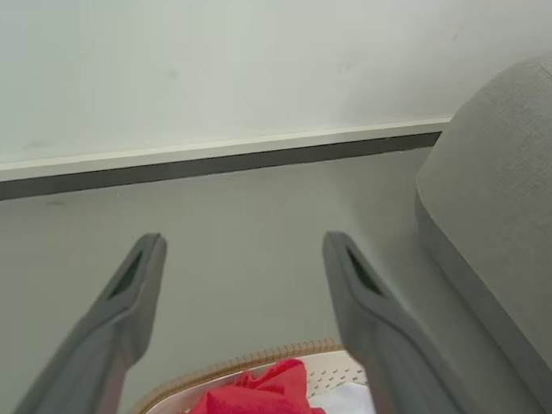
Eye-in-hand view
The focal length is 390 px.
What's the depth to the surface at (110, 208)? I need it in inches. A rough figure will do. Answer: 25 in
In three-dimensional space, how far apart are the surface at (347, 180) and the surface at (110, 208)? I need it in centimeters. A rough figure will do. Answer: 45 cm
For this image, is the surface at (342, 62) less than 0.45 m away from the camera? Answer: No
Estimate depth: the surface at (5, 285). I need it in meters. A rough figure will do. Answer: 0.50 m
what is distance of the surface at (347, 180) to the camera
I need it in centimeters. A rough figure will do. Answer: 78 cm
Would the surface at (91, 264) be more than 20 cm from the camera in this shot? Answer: Yes
